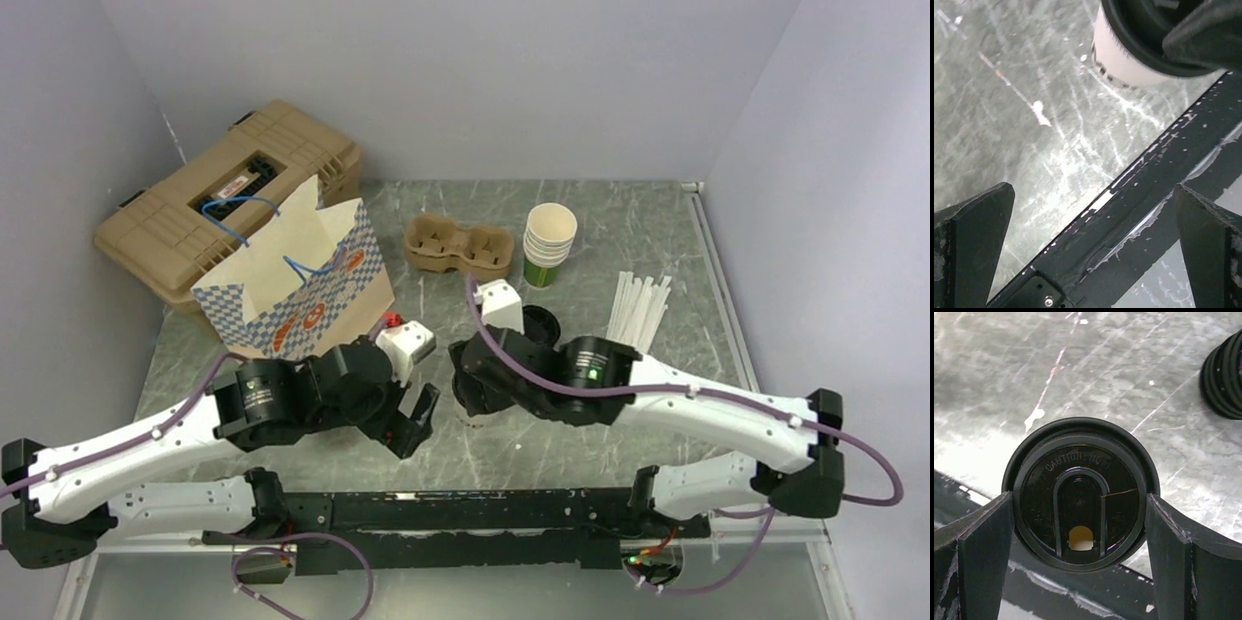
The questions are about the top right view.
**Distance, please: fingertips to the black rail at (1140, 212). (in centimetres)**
22.3

